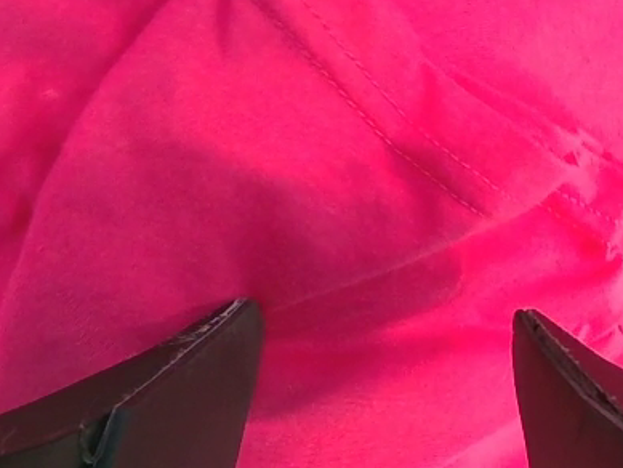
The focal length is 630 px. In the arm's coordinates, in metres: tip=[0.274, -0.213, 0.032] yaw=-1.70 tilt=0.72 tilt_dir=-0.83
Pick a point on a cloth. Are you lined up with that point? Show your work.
Cloth: at (345, 101)
Spot straight below the gripper: (365, 306)
Offset right in the image ≈ -0.003 m
Offset up in the image ≈ 0.050 m
Image right, in the arm's axes = (cos(yaw), sin(yaw)) = (cos(-1.70), sin(-1.70)) = (-0.129, -0.992)
Image up, in the arm's axes = (-sin(yaw), cos(yaw)) = (0.992, -0.129)
Move = offset right × image right + offset up × image up = -0.003 × (-0.129, -0.992) + 0.050 × (0.992, -0.129) = (0.050, -0.003) m
New position = tip + move = (0.274, -0.213) + (0.050, -0.003) = (0.324, -0.216) m
Distance to move = √(0.050² + (-0.003)²) = 0.050 m
Lined up (within 0.02 m)? 0.050 ≥ 0.02, so no
